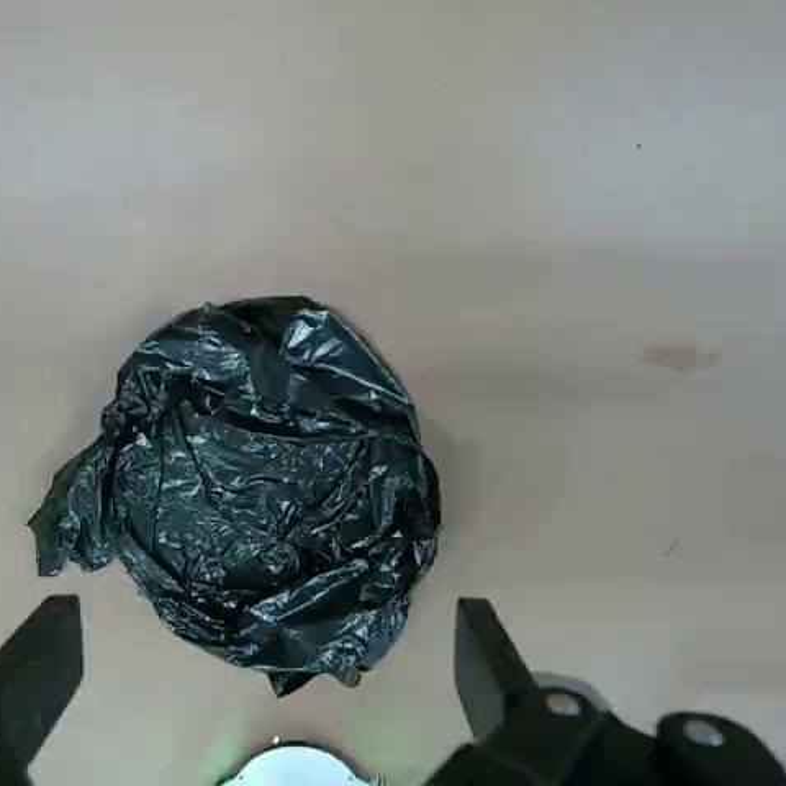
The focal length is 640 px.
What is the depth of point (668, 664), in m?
0.692
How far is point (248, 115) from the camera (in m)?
0.528
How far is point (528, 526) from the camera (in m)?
0.643
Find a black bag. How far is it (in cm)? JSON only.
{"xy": [257, 478], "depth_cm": 62.1}
